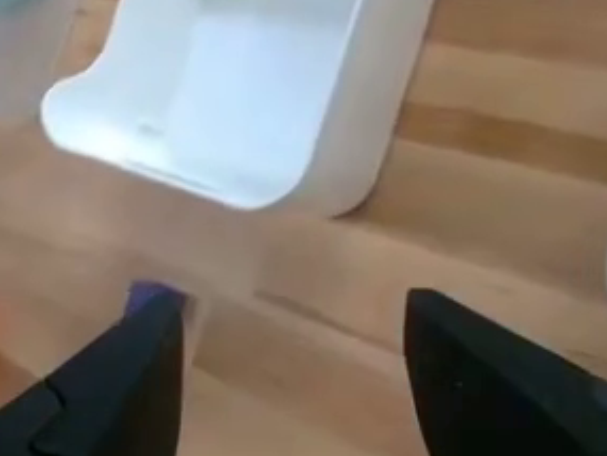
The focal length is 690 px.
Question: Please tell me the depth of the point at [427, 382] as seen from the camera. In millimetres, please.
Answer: 97 mm

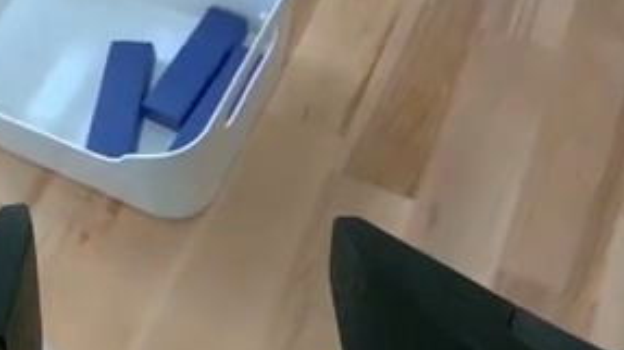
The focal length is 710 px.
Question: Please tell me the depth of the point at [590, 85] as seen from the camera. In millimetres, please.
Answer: 400 mm

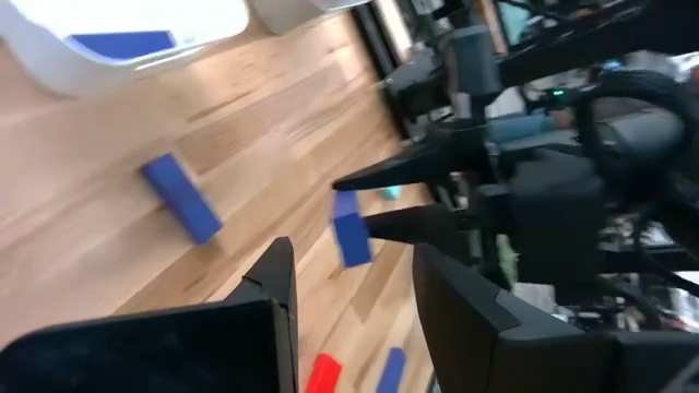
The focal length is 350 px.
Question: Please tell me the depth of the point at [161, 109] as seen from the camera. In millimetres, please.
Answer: 296 mm

